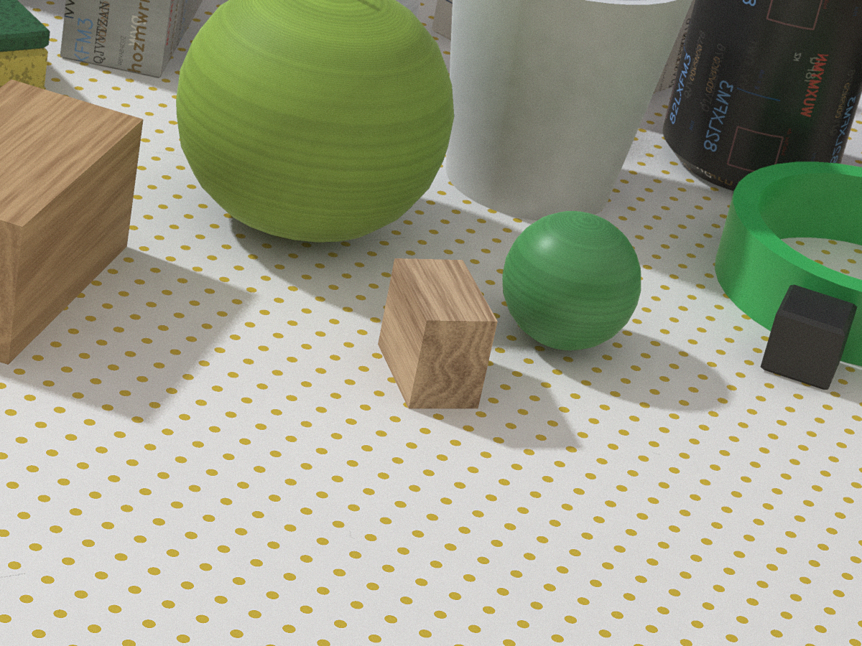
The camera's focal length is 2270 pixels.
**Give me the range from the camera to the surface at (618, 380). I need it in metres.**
0.647 meters.

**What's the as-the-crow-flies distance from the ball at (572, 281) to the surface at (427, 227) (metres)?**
0.089 meters.

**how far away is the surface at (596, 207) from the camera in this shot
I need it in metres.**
0.734 meters.

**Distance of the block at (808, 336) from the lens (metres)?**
0.656 meters.

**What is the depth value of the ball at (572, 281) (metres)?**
0.631 meters.

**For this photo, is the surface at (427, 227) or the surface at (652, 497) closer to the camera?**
The surface at (652, 497).

